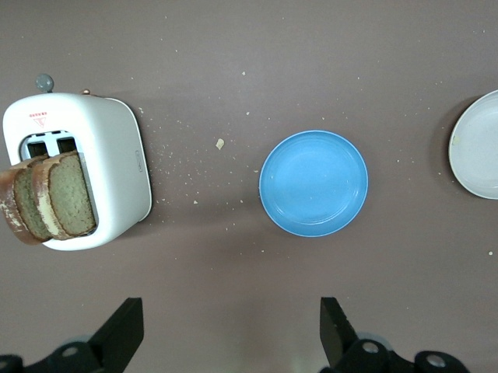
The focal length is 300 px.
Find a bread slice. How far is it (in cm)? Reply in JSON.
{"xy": [59, 186], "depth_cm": 36.9}
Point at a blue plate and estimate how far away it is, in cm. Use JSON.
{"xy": [313, 179], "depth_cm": 56.6}
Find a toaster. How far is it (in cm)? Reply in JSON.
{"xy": [49, 123], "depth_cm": 39.8}
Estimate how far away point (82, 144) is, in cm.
40.4
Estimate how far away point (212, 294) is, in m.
0.621
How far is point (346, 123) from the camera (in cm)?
54.9
